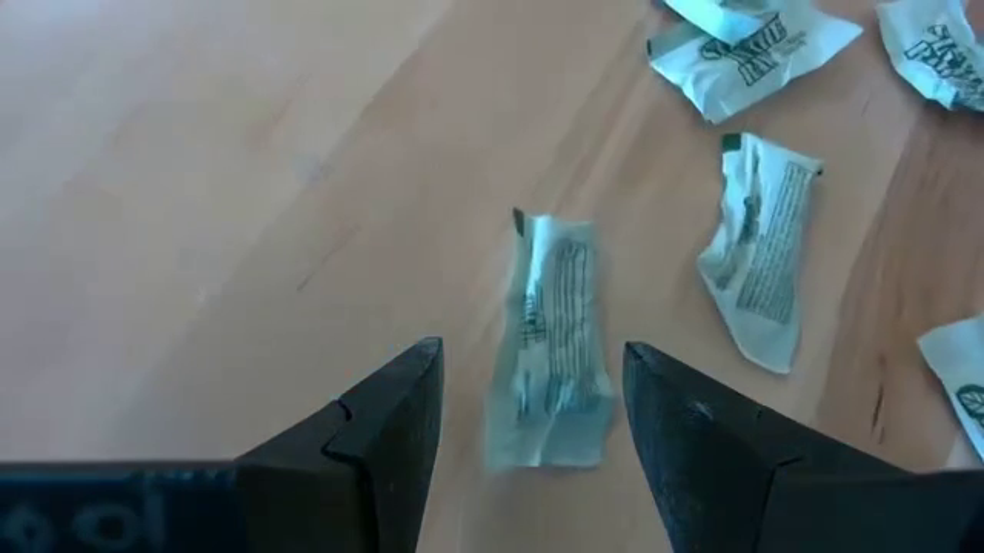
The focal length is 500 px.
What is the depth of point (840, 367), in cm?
12.9
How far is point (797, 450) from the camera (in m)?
0.062
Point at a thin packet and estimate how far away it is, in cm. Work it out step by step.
Location: (749, 258)
Edges: (740, 350), (769, 142)
Size in the image = √((769 - 740)² + (350 - 142)²) = 210 px
True size ≈ 5.7 cm
Depth = focal length · true size / size in the image = 500 · 5.7 / 210 = 13.6 cm
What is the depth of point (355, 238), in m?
0.119
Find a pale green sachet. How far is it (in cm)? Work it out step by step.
Location: (548, 400)
Edges: (540, 464), (576, 224)
Size in the image = √((576 - 540)² + (464 - 224)²) = 243 px
True size ≈ 5.7 cm
Depth = focal length · true size / size in the image = 500 · 5.7 / 243 = 11.7 cm
